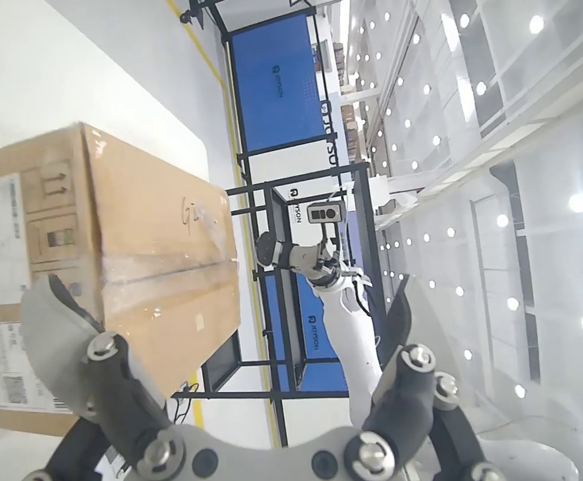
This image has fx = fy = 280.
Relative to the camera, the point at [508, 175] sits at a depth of 461.0 centimetres.
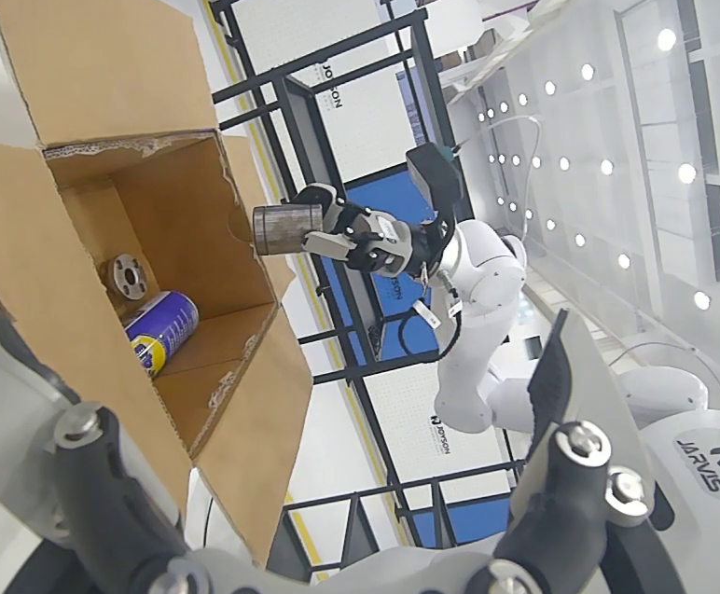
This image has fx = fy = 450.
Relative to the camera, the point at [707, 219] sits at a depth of 452.4 centimetres.
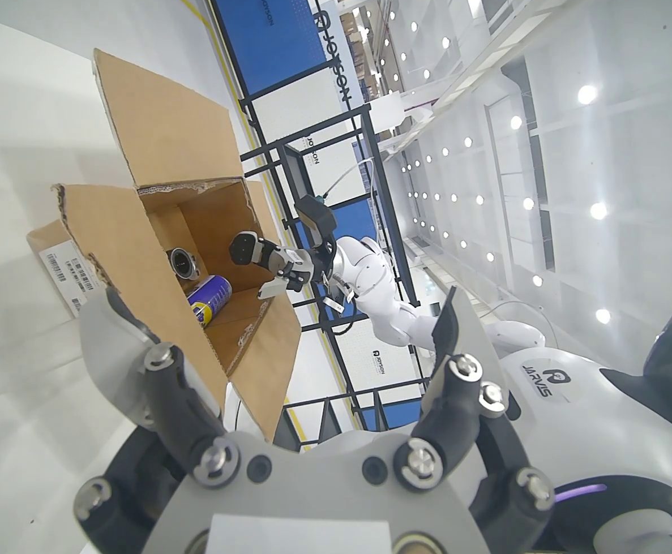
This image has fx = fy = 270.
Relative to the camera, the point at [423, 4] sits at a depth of 422.0 centimetres.
